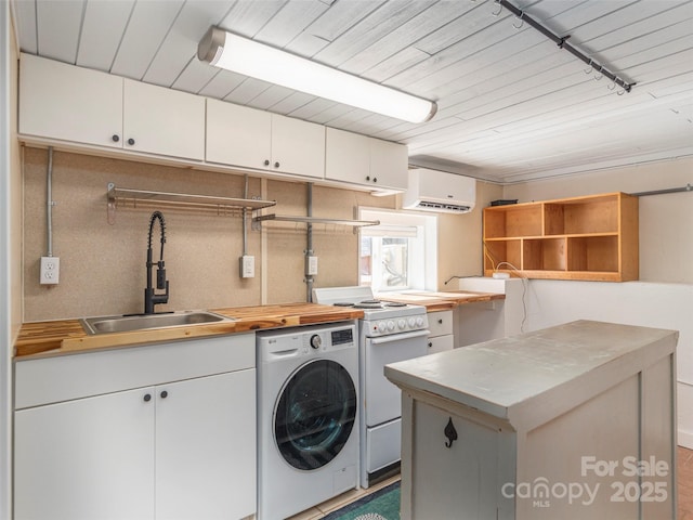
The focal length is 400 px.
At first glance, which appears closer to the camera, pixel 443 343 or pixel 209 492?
pixel 209 492

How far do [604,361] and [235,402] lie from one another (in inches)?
62.0

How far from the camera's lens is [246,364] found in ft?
6.62

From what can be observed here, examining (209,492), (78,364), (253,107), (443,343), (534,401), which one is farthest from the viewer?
(443,343)

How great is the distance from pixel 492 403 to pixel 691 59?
1966mm

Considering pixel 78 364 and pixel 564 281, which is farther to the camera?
pixel 564 281

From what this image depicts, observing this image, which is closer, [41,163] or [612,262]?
[41,163]

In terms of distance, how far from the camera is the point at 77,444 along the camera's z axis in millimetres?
1590

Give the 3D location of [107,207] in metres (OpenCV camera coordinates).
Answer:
(-1.30, -0.29, 2.20)

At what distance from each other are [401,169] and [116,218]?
196cm

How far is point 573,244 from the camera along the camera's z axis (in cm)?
379

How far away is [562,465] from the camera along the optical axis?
1136mm

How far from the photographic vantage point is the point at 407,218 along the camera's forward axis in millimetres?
3867

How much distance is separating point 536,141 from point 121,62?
281 centimetres

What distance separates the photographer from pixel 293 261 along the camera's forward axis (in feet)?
9.57

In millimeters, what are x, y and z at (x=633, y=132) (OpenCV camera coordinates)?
(2058, -911, 2891)

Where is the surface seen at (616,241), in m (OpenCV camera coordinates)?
(2.44, -0.17, 3.64)

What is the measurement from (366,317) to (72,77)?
75.8 inches

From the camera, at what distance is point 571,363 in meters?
1.28

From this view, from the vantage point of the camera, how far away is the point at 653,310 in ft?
10.3

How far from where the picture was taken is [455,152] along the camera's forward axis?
344 centimetres

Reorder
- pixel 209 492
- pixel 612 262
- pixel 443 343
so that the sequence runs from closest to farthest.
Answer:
pixel 209 492 < pixel 443 343 < pixel 612 262

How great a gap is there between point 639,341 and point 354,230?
2.09 meters
